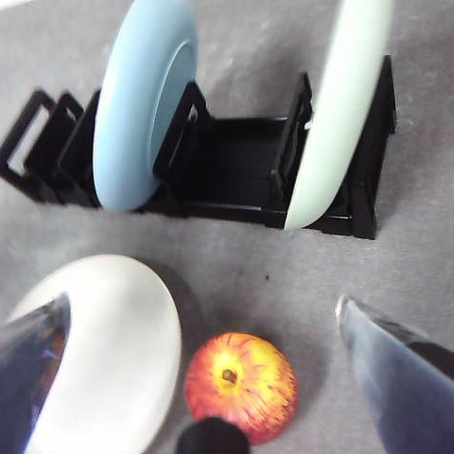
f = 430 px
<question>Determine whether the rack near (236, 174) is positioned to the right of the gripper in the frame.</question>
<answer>Yes</answer>
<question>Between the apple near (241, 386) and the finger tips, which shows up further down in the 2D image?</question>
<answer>The apple near (241, 386)</answer>
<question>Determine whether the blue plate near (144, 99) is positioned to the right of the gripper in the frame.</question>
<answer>No</answer>
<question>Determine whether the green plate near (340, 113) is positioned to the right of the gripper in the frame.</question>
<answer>Yes</answer>
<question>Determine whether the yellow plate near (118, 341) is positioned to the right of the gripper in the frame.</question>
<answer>No</answer>
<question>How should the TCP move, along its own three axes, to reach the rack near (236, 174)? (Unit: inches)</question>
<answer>Right by 1.2 in, down by 1.3 in, forward by 11.7 in</answer>
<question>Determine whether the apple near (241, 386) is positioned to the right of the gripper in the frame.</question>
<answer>Yes</answer>
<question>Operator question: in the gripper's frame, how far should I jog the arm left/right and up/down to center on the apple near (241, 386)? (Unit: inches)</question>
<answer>Right by 0.9 in, down by 4.6 in</answer>
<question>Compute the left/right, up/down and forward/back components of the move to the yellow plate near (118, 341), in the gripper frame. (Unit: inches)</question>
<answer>Left by 3.1 in, down by 6.5 in, forward by 8.1 in</answer>
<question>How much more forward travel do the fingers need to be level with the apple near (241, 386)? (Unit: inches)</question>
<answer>3.8 in</answer>
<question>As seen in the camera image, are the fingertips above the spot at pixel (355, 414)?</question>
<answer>Yes</answer>
